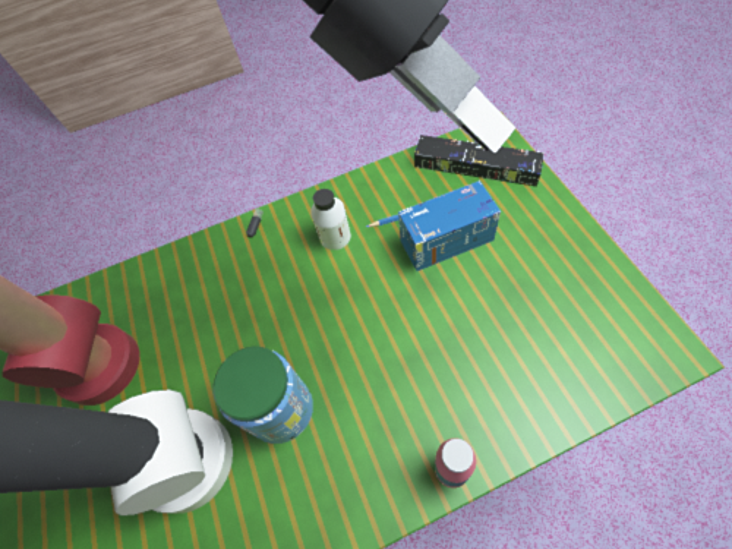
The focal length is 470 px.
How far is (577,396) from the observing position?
58.6 cm

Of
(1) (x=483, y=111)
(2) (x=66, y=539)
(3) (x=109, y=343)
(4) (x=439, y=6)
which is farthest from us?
(3) (x=109, y=343)

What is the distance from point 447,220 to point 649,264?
1.046 metres

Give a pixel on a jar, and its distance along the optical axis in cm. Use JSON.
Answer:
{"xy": [262, 394], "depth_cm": 49.5}

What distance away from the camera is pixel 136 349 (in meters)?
0.673

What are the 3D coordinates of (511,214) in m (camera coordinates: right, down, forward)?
(0.229, -0.095, 0.724)

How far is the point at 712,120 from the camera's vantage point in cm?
161.4

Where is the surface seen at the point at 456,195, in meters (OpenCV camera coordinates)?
(0.129, -0.113, 0.660)

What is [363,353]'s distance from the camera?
644 mm

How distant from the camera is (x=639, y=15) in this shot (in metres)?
1.927

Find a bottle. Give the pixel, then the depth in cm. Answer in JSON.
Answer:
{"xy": [454, 463], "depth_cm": 46.7}

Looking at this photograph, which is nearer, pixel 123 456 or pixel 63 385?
pixel 123 456

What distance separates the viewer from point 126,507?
19.00 inches

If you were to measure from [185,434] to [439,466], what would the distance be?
0.272 metres

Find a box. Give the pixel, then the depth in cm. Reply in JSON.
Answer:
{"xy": [448, 226], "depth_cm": 63.7}

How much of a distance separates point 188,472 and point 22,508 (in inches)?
10.97

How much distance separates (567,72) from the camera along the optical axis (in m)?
1.807

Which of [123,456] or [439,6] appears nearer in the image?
[439,6]

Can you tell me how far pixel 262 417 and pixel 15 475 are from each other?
0.203 meters

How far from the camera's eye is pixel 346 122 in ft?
5.913
